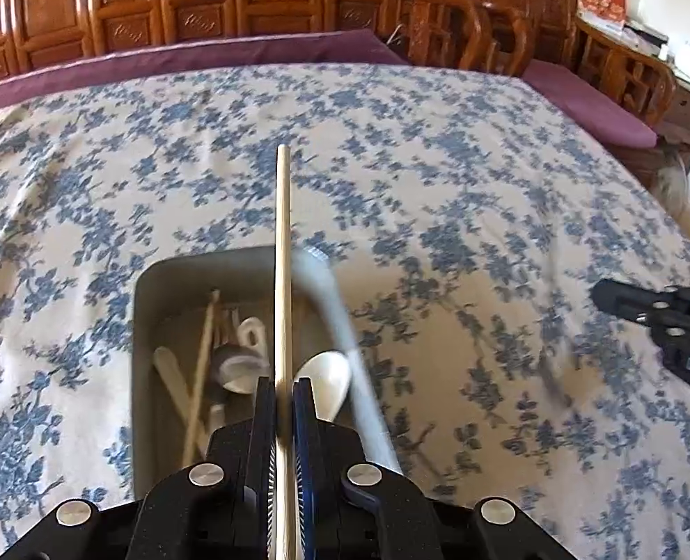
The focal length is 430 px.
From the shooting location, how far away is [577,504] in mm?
228

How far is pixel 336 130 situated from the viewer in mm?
503

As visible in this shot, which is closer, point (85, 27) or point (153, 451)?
point (153, 451)

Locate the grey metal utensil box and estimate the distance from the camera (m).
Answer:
[145, 313], 0.243 m

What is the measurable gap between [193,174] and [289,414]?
35.8cm

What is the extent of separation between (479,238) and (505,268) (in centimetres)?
4.1

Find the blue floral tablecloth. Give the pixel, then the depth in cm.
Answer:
(21, 355), 24.2 cm

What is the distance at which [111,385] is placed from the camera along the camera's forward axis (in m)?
0.24

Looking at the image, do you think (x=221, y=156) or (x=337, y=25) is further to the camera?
(x=337, y=25)

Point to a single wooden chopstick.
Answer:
(283,257)

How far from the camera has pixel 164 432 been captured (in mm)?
226

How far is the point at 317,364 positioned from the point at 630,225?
0.46 m

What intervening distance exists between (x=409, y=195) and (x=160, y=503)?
393 millimetres

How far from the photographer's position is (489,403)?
0.904 ft

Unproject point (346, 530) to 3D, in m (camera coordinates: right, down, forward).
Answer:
(0.002, 0.046, 0.070)

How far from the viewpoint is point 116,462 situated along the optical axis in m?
0.21

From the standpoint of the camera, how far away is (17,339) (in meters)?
0.25

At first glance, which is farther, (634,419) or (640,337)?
(640,337)

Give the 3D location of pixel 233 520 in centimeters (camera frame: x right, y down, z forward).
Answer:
(-2.0, 4.6, 7.0)

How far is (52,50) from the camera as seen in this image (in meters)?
0.94
